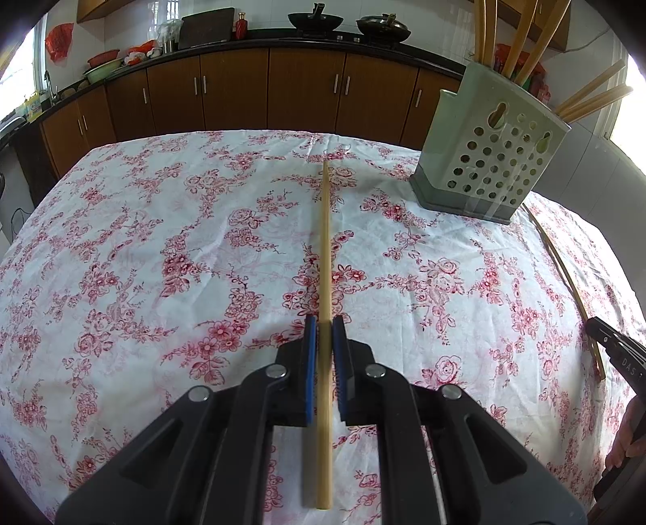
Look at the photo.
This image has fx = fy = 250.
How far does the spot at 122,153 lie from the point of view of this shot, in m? 0.243 m
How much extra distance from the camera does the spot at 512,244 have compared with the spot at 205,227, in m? 0.037 m
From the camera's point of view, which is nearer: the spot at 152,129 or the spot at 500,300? The spot at 500,300
